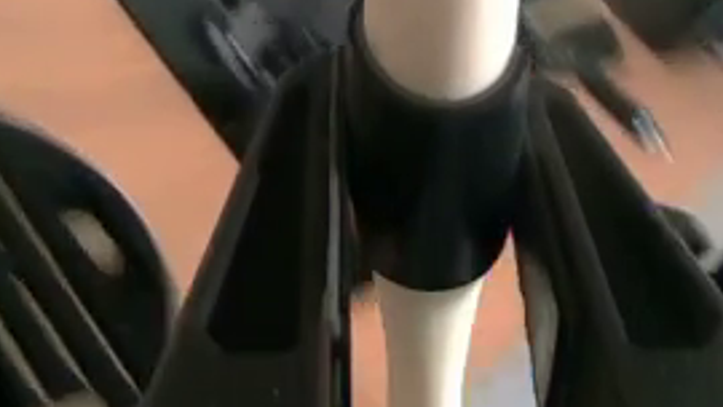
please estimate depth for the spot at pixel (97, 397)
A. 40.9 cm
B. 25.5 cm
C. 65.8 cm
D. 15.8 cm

B. 25.5 cm

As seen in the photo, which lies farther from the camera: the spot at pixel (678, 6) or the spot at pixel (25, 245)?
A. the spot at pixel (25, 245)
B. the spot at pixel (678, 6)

B. the spot at pixel (678, 6)

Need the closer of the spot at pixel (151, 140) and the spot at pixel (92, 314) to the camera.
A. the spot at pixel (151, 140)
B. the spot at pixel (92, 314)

B. the spot at pixel (92, 314)

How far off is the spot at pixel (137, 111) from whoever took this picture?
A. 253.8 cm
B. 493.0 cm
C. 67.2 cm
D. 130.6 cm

C. 67.2 cm

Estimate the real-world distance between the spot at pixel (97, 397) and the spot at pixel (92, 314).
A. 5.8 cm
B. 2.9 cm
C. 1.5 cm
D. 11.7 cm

B. 2.9 cm

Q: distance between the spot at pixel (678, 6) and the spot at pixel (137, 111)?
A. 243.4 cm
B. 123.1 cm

B. 123.1 cm

